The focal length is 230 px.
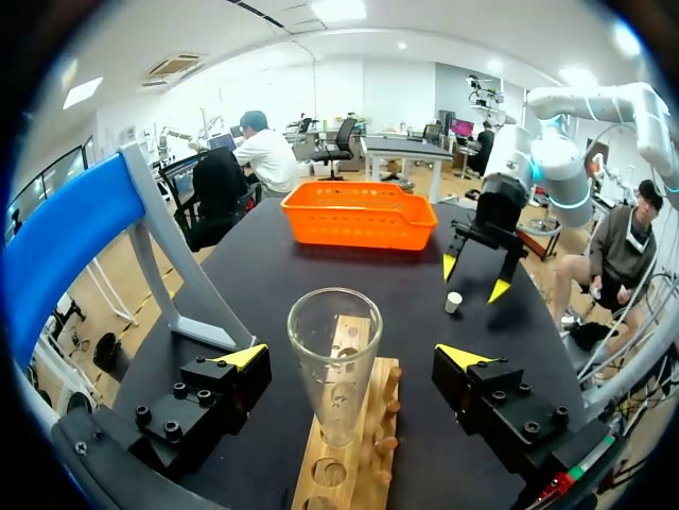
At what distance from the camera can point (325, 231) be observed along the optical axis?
42.3 cm

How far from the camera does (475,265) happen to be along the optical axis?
39.5 cm

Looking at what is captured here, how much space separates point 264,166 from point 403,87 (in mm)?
4190

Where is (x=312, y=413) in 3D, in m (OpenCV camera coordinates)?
(-0.040, 0.157, 0.200)

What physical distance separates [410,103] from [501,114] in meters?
3.37

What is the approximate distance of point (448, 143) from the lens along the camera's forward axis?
3951 mm

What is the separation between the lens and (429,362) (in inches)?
9.69

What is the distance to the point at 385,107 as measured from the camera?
157.36 inches

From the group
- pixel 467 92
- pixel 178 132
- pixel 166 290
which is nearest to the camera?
pixel 166 290

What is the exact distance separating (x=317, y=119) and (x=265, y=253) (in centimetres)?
502.3

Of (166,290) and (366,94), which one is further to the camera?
(366,94)

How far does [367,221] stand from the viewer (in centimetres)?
39.3

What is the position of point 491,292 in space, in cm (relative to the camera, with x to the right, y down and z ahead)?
(20.1, 3.8, 27.5)

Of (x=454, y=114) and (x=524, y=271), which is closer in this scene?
(x=524, y=271)

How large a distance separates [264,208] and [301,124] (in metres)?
1.94

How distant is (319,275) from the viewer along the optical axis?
0.38 metres

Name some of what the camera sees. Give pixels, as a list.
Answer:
- rack [350, 466]

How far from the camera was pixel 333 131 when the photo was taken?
3477 millimetres
